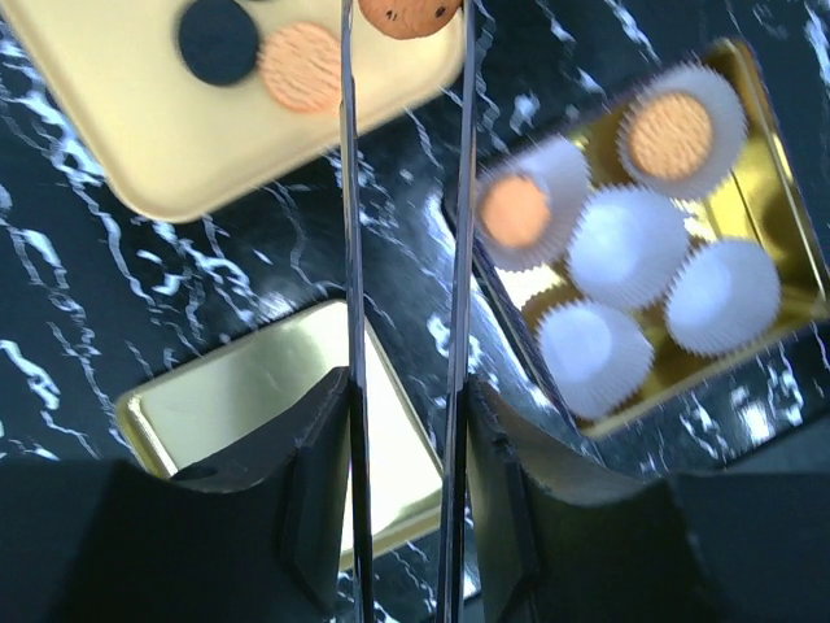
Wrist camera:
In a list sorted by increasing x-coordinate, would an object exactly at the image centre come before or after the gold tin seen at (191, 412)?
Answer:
after
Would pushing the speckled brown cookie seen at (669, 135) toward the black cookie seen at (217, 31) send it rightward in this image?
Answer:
no
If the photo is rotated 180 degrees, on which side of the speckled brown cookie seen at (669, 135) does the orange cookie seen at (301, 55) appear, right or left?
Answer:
right
